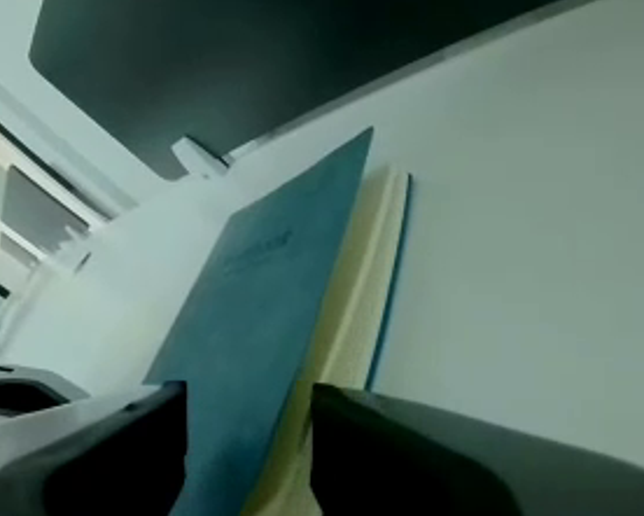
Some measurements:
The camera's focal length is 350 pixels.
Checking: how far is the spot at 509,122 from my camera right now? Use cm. 16.1
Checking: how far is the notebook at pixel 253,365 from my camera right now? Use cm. 13.3
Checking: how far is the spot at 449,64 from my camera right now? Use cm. 21.6
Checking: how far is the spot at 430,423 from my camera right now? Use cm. 7.8
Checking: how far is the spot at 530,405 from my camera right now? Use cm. 9.9
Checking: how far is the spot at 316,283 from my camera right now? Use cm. 14.0
